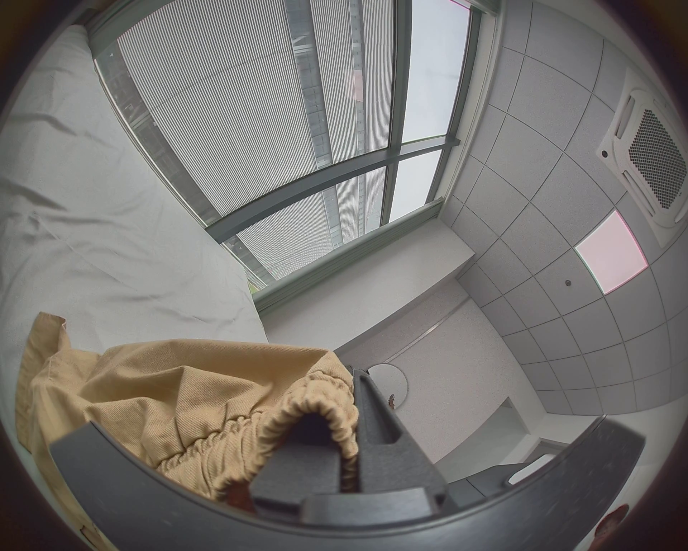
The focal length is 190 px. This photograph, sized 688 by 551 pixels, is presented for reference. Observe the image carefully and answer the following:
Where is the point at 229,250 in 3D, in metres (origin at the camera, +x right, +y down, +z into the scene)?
(-0.901, -0.200, 1.320)

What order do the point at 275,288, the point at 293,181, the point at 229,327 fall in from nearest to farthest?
the point at 229,327
the point at 293,181
the point at 275,288

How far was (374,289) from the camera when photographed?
2129 mm

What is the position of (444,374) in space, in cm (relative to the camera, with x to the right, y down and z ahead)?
(143.9, 140.1, 223.4)

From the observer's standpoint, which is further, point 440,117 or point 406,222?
point 406,222

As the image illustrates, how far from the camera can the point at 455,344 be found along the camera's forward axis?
238.6 centimetres

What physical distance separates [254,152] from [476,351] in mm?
3466

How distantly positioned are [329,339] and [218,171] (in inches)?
69.61

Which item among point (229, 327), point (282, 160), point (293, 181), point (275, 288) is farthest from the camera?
point (275, 288)

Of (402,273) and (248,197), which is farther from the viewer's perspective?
(402,273)

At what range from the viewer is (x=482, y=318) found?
2.497 metres

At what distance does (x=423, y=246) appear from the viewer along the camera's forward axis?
7.664 feet

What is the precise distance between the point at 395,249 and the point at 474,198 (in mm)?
1159

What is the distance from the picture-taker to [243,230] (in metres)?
1.273

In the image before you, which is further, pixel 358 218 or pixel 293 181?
pixel 358 218

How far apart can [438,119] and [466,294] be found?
8.190 ft

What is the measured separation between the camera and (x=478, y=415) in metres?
1.920

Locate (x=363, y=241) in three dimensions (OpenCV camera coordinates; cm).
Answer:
(23.1, -37.8, 204.0)

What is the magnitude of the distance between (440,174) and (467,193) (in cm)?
42.2

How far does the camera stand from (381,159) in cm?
138.9

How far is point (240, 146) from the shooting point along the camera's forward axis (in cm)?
88.0

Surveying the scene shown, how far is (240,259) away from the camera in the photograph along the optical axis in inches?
57.28

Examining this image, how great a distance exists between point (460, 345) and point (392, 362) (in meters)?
1.077
